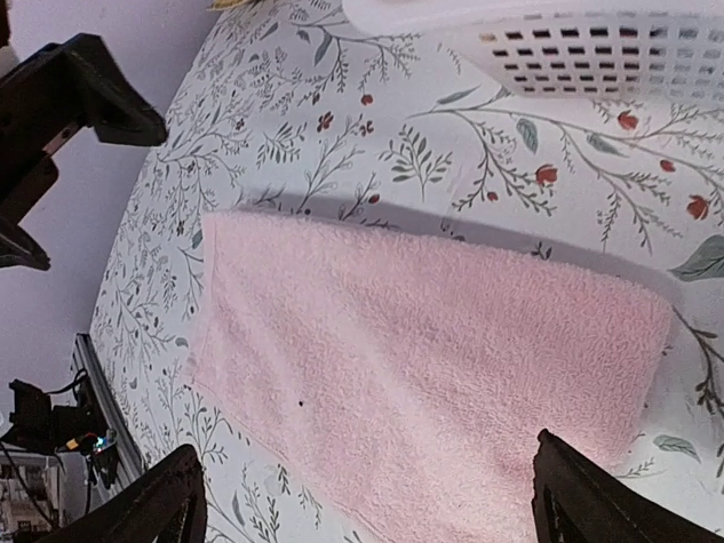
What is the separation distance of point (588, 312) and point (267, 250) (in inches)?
7.52

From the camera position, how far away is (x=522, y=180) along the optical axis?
0.18 m

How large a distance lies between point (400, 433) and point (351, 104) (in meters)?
0.22

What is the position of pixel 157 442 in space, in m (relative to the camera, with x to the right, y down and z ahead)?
(-0.210, 0.176, 0.337)

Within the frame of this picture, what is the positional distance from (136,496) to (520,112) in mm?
228

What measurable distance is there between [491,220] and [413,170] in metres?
0.06

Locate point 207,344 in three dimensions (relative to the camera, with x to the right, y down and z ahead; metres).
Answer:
(-0.119, 0.056, 0.281)

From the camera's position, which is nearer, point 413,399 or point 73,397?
point 413,399

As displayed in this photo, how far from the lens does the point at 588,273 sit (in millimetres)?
143

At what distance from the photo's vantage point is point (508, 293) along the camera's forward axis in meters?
0.16

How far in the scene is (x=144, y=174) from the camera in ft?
1.68

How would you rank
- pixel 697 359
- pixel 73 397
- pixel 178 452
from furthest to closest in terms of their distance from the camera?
pixel 73 397 > pixel 697 359 > pixel 178 452

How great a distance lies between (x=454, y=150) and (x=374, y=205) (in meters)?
0.06

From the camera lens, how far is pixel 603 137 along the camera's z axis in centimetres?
15.9

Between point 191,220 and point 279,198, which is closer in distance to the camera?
point 279,198

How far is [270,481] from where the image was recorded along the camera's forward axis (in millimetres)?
237

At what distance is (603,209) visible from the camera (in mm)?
155

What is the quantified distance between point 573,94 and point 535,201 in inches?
2.29

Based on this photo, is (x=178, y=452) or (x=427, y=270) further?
(x=427, y=270)

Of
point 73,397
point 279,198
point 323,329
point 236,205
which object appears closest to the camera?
point 323,329

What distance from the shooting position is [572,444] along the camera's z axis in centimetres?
13.1

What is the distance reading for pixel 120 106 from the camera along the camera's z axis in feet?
0.53

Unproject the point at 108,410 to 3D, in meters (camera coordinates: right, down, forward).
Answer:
(-0.343, 0.189, 0.428)
